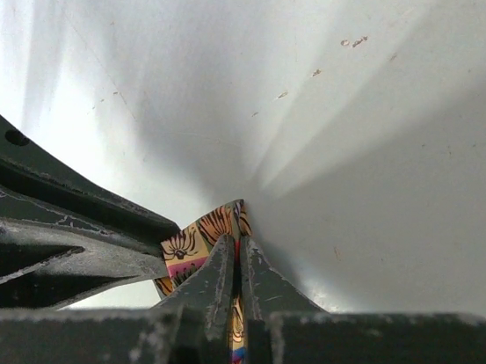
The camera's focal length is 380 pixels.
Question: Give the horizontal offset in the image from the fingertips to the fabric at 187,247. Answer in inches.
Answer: left: 0.8

